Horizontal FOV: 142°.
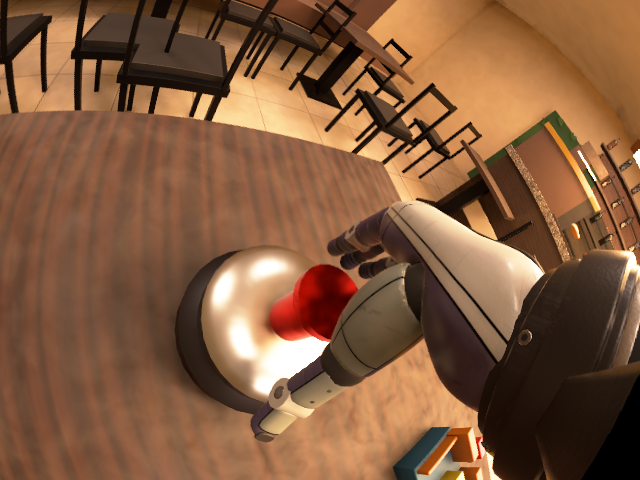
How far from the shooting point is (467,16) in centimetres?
364.6

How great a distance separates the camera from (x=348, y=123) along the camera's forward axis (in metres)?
2.39

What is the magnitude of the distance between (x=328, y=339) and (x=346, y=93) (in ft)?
10.35

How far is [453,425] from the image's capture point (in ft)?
1.03

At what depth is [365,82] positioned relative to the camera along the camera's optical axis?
12.086 feet

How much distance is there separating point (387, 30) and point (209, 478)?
20.169ft

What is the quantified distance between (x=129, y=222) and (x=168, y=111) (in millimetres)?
1398

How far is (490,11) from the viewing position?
3.29 metres

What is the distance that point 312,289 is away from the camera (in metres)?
0.13

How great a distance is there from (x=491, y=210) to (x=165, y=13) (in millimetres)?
3304

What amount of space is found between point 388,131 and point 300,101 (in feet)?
2.97

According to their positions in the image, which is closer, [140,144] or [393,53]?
[140,144]

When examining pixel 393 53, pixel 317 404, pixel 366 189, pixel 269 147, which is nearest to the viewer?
pixel 317 404

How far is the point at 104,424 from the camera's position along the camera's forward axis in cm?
10.8

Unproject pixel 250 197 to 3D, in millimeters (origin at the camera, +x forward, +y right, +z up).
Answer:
(293, -81, 50)

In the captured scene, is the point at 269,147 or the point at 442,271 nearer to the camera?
the point at 442,271

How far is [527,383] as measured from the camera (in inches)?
1.18

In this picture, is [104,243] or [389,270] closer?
[389,270]

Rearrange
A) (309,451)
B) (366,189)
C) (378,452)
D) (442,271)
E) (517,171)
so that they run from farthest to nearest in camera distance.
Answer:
1. (517,171)
2. (366,189)
3. (378,452)
4. (309,451)
5. (442,271)

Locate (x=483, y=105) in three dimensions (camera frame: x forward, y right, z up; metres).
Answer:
(4.059, 3.360, 2.764)

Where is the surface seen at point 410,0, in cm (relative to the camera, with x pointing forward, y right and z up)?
(330.2, 178.5, 472.4)

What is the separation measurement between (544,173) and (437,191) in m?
1.45

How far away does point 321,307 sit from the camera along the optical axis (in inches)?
5.16
